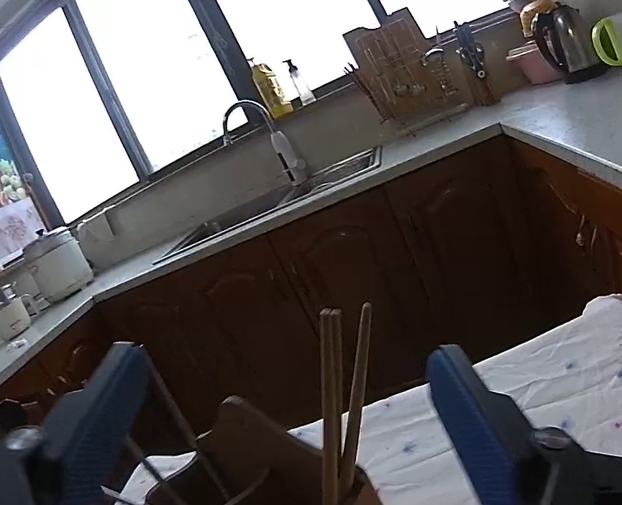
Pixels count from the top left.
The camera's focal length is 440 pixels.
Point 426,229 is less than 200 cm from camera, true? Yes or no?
yes
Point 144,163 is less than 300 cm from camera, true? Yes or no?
yes
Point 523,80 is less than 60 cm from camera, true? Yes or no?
no
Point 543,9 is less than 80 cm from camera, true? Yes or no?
no
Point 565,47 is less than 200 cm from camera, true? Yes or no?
yes
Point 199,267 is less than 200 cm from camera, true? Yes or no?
yes
